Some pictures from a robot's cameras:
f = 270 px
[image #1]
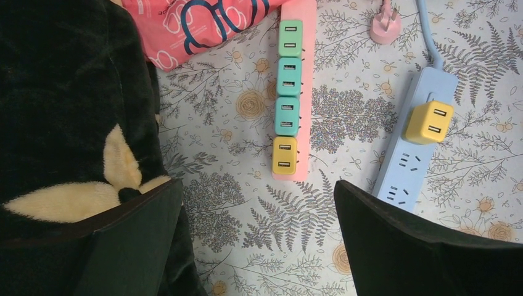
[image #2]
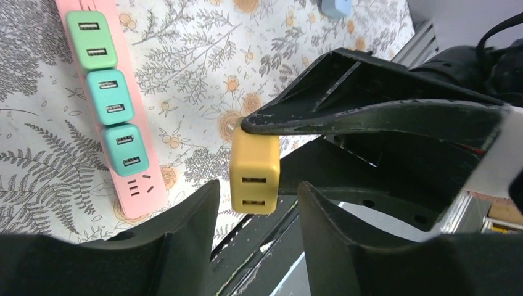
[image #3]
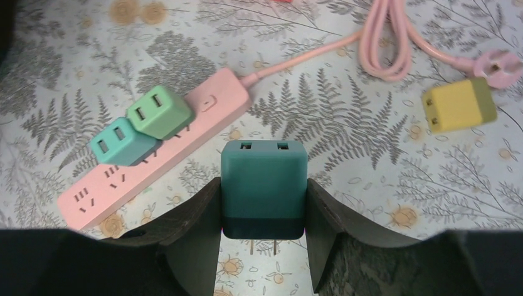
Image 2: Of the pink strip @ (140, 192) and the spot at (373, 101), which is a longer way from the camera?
the pink strip @ (140, 192)
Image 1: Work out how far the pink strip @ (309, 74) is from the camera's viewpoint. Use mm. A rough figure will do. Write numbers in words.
three hundred twenty-four millimetres
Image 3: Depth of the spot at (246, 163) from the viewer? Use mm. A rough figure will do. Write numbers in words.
one hundred twenty-three millimetres
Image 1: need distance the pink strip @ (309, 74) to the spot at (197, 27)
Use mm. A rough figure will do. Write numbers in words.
one hundred forty-seven millimetres
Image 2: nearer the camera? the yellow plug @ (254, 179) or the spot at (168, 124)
the yellow plug @ (254, 179)
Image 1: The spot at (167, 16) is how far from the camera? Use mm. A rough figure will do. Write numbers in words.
three hundred twelve millimetres
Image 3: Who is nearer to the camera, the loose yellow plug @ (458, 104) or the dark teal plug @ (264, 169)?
the dark teal plug
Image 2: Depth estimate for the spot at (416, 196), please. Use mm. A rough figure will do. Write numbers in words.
one hundred sixty-six millimetres
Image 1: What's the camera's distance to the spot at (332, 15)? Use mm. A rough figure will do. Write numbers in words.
three hundred fifty-three millimetres
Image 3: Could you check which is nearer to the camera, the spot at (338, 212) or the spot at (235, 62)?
the spot at (338, 212)
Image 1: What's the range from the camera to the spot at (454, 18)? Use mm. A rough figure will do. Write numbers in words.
three hundred forty millimetres
